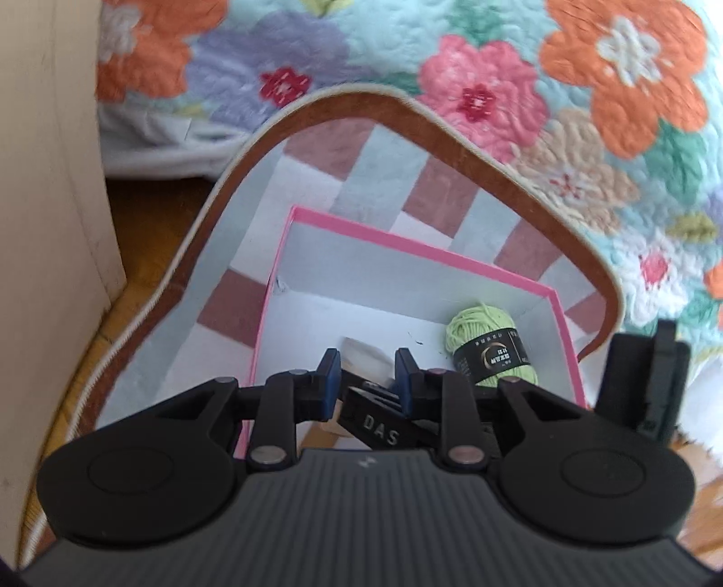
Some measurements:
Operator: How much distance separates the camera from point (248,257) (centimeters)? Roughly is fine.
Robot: About 33 centimeters from the camera.
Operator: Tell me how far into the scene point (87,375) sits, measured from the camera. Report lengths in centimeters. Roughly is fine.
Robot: Looks like 20 centimeters.
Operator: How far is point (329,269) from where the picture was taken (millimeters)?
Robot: Close to 307 millimeters.
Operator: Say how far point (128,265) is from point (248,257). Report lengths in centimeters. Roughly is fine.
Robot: About 13 centimeters apart.
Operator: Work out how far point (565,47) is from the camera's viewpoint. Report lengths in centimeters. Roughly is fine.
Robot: Point (565,47) sits about 21 centimeters away.
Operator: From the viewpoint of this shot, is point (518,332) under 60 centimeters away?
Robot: yes
